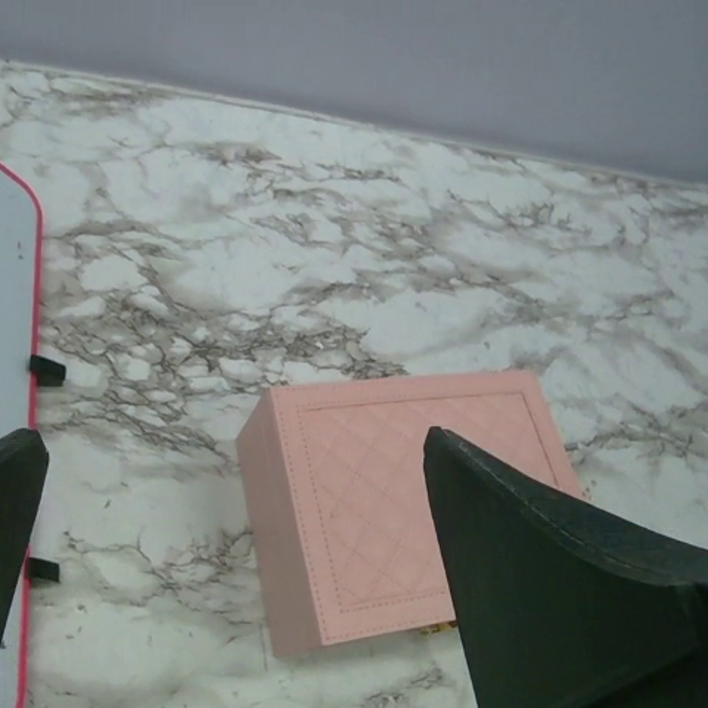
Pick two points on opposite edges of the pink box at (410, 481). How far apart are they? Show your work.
Actual span ~ 16.9 cm
Endpoints: (392, 379), (435, 622)
Span in pixels = sqrt((435 - 392)**2 + (622 - 379)**2) = 247 px
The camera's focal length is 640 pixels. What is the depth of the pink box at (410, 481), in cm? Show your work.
Distance = focal length * actual span / span in pixels = 640 * 16.9 / 247 = 43.8 cm
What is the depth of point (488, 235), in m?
0.73
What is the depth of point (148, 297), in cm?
57.8
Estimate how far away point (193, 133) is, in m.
0.69
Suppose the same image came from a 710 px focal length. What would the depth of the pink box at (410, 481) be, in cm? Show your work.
Distance = focal length * actual span / span in pixels = 710 * 16.9 / 247 = 48.6 cm
